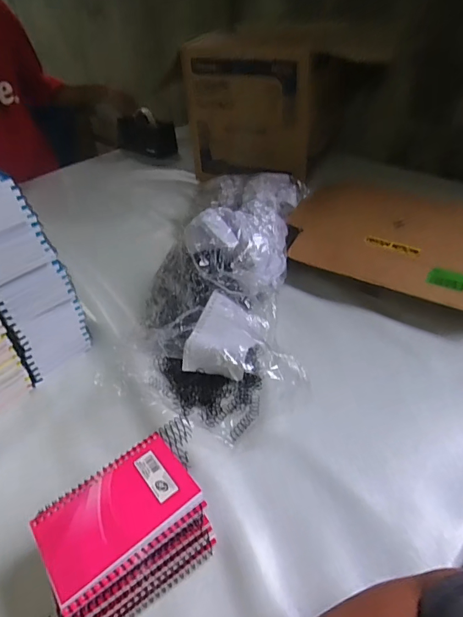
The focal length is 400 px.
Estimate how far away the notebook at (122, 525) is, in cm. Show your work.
Edge pixels: (52, 591), (200, 488)
True span ≈ 15.8 cm
Span in pixels = √((200 − 52)² + (591 − 488)²) = 180 px
Depth = focal length × true span / span in pixels = 400 × 15.8 / 180 = 35.1 cm
